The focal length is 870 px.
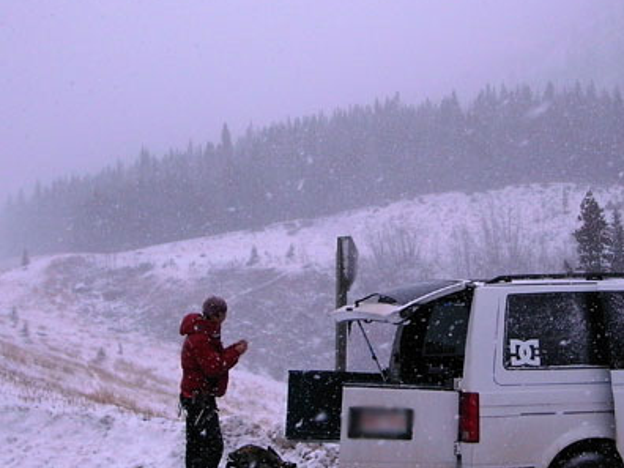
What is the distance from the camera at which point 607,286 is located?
6795 millimetres

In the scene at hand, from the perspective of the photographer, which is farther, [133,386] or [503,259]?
[503,259]

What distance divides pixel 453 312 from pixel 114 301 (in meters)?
67.0

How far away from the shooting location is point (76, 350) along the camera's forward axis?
3614 centimetres

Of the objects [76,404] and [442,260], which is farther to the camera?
[442,260]

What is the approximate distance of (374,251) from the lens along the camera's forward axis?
7753 centimetres

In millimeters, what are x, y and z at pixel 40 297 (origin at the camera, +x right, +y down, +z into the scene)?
(-20498, 4803, 70123)

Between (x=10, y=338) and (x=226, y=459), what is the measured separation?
26815 millimetres

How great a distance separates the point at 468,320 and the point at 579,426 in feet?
3.81

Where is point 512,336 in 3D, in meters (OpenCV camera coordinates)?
(1.54, 0.79, 6.56)

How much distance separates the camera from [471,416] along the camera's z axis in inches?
250

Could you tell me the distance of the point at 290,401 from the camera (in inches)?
320

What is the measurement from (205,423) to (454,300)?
100 inches

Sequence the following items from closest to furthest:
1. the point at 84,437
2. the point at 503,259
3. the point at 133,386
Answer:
the point at 84,437 → the point at 133,386 → the point at 503,259

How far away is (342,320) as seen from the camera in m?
8.00

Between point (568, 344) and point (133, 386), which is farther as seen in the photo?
point (133, 386)

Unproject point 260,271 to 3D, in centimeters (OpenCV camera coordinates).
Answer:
(-443, 338, 7941)

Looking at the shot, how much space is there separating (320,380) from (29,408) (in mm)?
4365

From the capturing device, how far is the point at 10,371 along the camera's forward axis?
2127cm

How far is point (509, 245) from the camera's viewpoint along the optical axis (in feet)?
251

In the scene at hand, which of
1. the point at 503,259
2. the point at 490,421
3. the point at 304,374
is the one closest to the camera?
the point at 490,421

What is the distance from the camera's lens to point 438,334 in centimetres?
749

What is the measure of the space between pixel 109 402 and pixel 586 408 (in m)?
12.6
